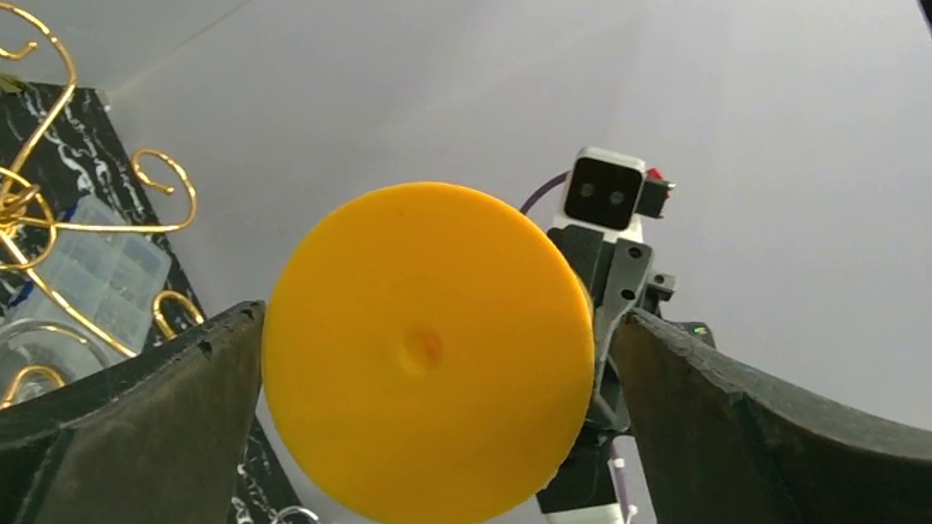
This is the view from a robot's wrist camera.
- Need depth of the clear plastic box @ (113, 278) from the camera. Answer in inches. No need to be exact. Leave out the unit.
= 28
